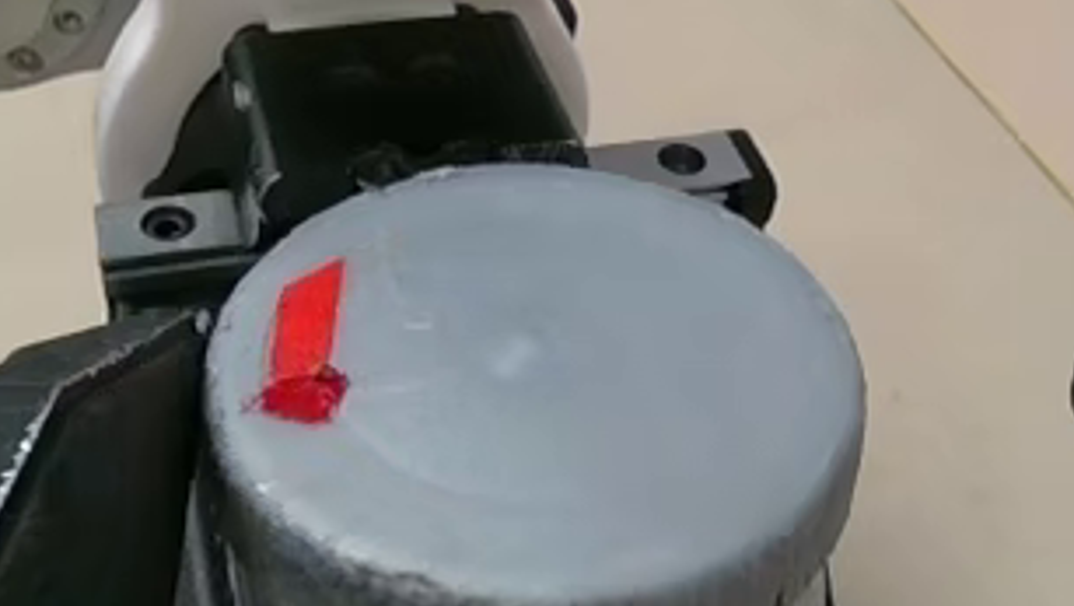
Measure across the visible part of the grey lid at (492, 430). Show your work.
Physical size ≈ 4.3 cm
Edges: (211, 430), (862, 430)
Apparent size = 862 - 211 = 651 px
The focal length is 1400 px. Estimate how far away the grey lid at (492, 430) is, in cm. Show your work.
Depth = focal length · physical size / apparent size = 1400 · 4.3 / 651 = 9.2 cm
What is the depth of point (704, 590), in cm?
8.2
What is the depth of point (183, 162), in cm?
16.8
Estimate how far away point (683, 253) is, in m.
0.105
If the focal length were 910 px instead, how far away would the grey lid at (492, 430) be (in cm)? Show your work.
Depth = focal length · physical size / apparent size = 910 · 4.3 / 651 = 6.0 cm
